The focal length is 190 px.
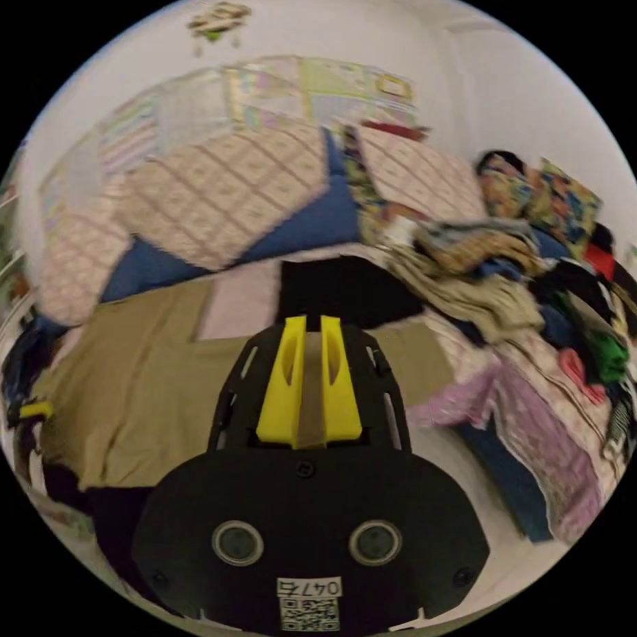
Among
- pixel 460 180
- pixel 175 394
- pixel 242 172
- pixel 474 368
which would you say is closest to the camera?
pixel 175 394

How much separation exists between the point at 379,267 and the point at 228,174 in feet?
2.40

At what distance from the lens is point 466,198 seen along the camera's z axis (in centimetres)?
83.7

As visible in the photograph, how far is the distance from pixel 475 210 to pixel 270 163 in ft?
3.98

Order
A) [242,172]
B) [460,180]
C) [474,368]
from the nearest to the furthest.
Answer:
[474,368] < [242,172] < [460,180]

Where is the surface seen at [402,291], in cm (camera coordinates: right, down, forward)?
(24.3, -7.7, 52.4)

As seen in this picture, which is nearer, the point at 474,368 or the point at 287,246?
the point at 474,368

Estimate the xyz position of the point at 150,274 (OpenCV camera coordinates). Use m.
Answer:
(-0.804, -0.216, 0.709)

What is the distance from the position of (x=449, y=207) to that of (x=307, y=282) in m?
0.95

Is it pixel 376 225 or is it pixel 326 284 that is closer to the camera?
pixel 326 284

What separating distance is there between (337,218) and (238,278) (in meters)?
0.51

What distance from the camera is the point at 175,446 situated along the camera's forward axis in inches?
10.11

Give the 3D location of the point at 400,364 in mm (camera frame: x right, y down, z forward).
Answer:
(179, 99, 392)

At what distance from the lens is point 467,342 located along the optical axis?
426 mm

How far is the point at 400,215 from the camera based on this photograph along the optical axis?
0.80 metres

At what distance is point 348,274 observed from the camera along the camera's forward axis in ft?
2.02

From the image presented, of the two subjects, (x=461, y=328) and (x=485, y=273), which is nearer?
(x=485, y=273)

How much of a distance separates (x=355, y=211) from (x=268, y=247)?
1.503 ft

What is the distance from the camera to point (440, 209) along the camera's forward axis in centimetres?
82.4

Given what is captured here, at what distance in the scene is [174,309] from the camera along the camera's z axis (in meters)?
0.58

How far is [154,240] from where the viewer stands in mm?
635

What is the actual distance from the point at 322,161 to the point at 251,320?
77.5 centimetres

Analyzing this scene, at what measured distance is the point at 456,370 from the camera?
39.3 cm
